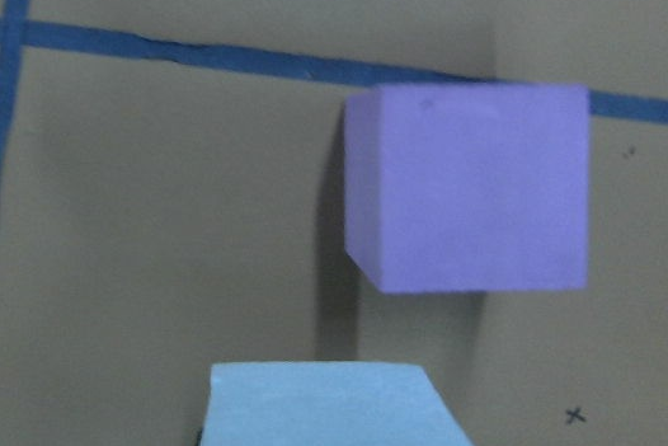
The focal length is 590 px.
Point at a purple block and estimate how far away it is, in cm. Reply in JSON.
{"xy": [467, 174], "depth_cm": 16.7}
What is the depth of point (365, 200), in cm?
19.1
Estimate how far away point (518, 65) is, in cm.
22.8
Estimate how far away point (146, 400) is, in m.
0.225
